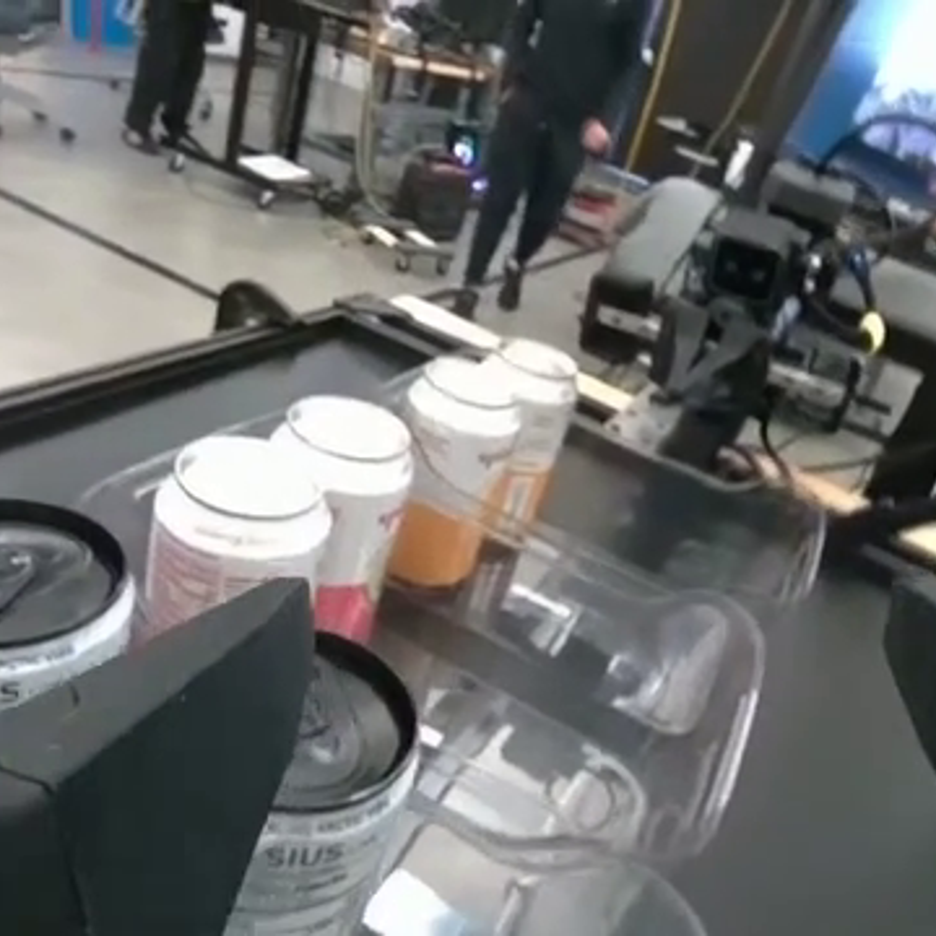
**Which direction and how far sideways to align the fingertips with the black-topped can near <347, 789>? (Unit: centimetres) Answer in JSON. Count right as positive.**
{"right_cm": -4.6}

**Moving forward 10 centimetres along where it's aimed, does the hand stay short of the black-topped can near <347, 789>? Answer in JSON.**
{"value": false}

